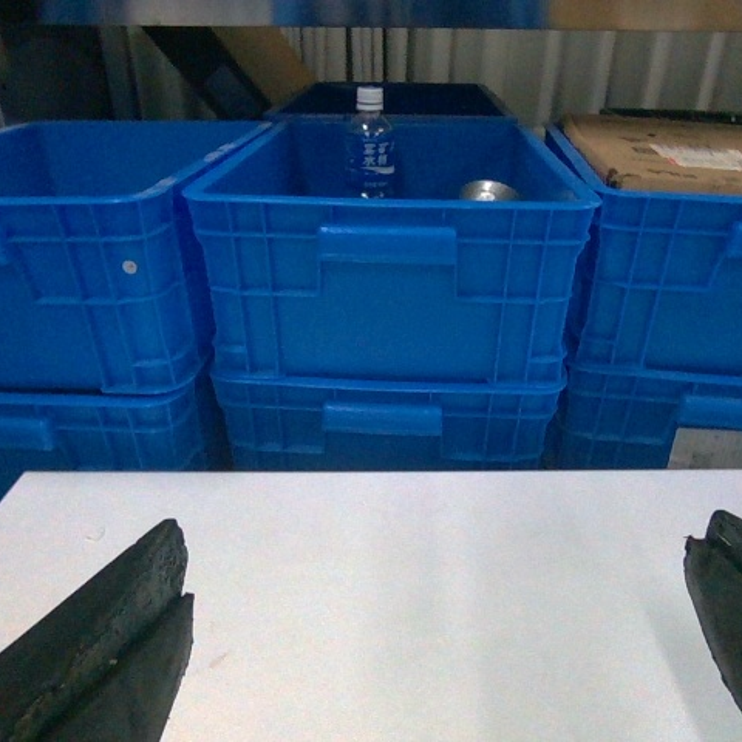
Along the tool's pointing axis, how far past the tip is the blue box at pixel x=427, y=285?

15.1in

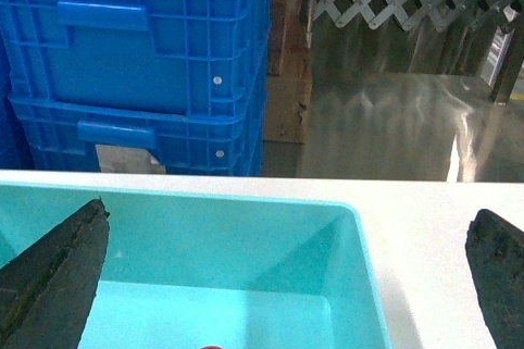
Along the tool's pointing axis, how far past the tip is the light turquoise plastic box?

6.9in

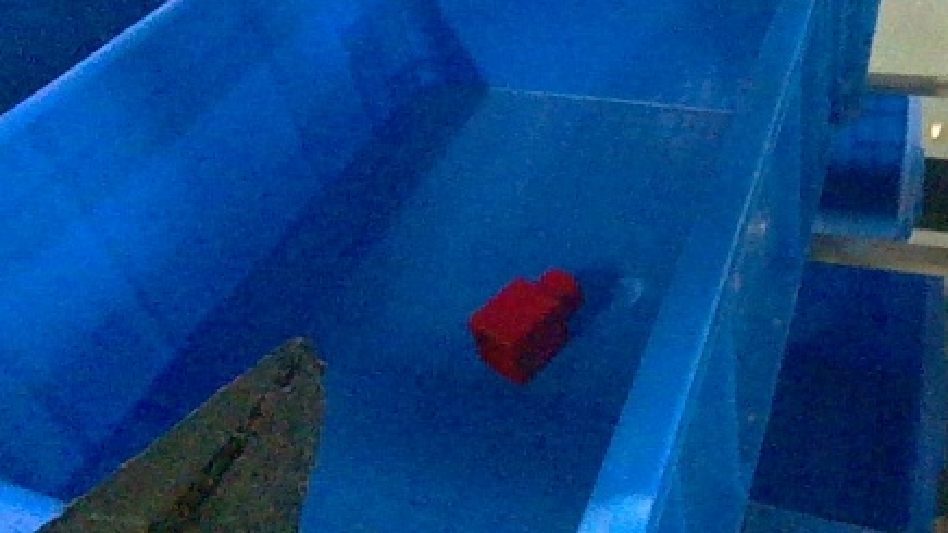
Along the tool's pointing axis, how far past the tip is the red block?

10.1in

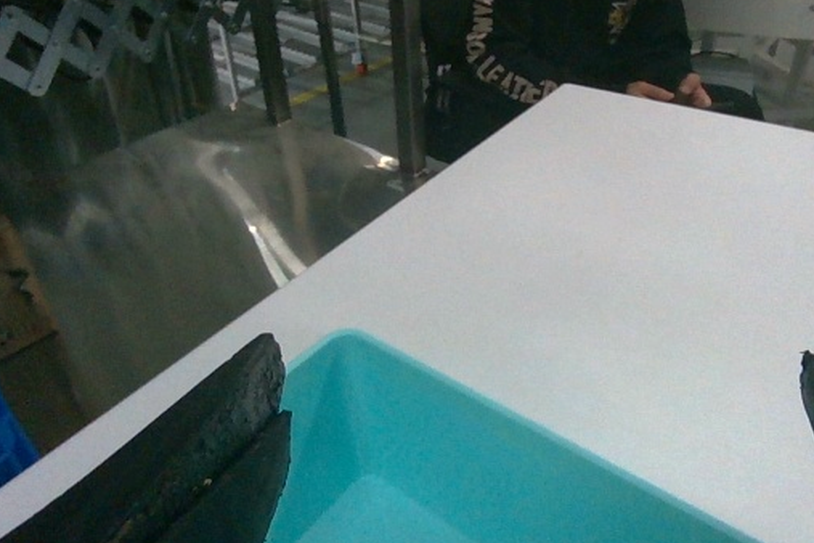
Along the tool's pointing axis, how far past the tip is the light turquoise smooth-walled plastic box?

5.5in

